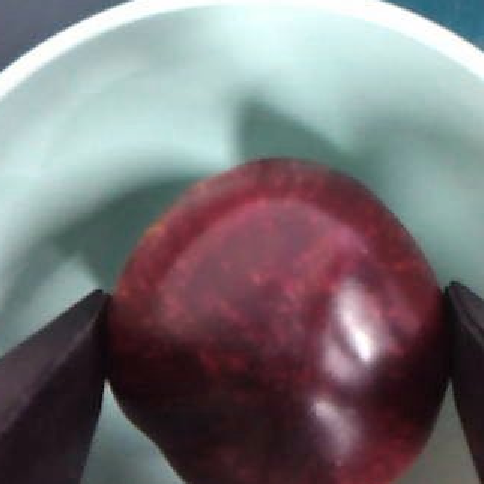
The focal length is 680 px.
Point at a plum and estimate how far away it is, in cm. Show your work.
Location: (284, 328)
Edge pixels: (108, 330), (445, 330)
Span in the image = 445 − 108 = 337 px
Physical span ≈ 5.5 cm
Depth = focal length × physical span / span in the image = 680 × 5.5 / 337 = 11.1 cm
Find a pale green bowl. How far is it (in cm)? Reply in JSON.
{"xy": [238, 0], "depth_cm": 11.6}
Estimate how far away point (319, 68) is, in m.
0.137
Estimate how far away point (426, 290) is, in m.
0.113
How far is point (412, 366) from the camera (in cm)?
10.5
